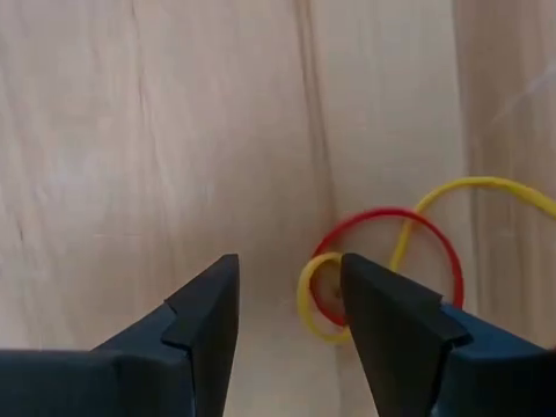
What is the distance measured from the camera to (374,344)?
0.279 feet

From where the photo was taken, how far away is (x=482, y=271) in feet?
0.39

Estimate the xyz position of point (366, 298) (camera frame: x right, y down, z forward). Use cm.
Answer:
(2.0, 2.1, 8.8)

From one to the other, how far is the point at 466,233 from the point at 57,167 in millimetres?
123

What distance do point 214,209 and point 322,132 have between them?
0.04 metres

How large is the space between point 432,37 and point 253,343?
4.13 inches

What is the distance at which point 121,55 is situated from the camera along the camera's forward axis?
104 mm

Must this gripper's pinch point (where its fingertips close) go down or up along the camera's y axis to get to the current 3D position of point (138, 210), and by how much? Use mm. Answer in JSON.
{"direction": "up", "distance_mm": 20}

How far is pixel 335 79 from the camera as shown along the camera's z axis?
0.11m

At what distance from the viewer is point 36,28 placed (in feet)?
0.33

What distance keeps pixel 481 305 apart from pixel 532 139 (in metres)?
0.05

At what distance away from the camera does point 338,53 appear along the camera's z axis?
0.11 meters

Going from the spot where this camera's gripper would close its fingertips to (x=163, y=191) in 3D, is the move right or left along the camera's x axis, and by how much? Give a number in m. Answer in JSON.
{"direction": "left", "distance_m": 0.037}

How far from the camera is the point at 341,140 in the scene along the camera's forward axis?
4.39 inches

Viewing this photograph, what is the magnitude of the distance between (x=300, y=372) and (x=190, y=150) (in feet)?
0.25

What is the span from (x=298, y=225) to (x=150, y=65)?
6.3 cm

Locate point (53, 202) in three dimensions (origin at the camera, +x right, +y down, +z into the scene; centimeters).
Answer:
(-6.5, -0.2, 10.5)

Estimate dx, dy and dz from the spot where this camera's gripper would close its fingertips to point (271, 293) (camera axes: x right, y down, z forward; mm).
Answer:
(-5, 5, 3)

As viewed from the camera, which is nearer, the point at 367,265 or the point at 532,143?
the point at 367,265

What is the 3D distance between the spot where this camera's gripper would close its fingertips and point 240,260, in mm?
16

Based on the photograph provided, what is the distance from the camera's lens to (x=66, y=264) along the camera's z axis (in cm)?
10.6

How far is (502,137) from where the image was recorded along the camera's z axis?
116 millimetres

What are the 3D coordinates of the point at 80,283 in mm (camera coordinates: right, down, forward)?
(-59, 22, 107)
